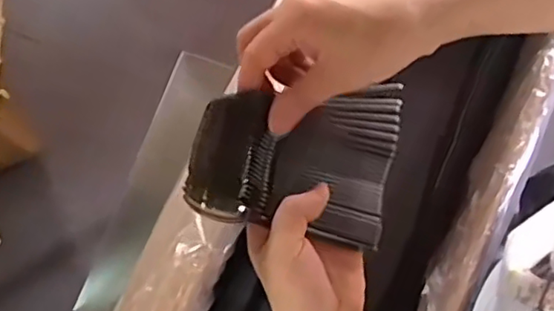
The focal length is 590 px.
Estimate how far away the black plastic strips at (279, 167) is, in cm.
39.0
